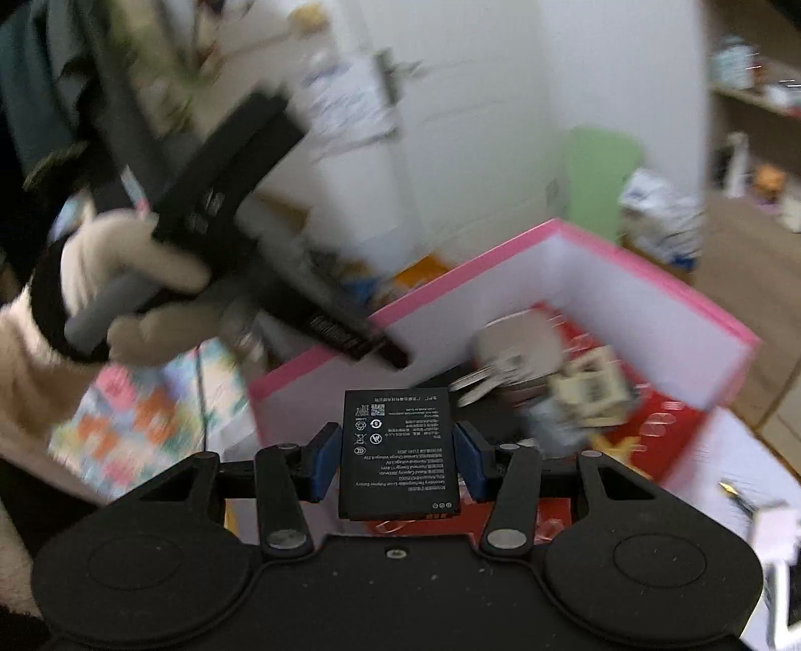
How wide must the gripper open to fit around the flat black battery at (399,453)? Answer in cm. Format: JSON
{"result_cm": 3.8}
Checking: how far is the pink box at (651,281) from my camera right now? Answer in cm. Format: JSON
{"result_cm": 23.2}
